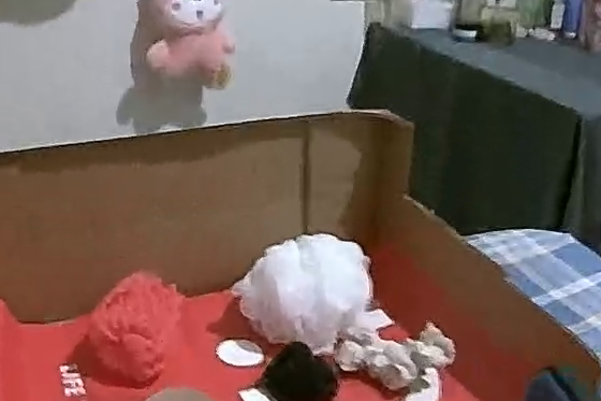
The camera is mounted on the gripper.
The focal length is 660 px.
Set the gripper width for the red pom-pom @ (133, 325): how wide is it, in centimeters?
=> 5.6 cm
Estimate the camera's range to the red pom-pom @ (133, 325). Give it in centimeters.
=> 40.8 cm
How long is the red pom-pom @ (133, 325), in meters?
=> 0.079 m
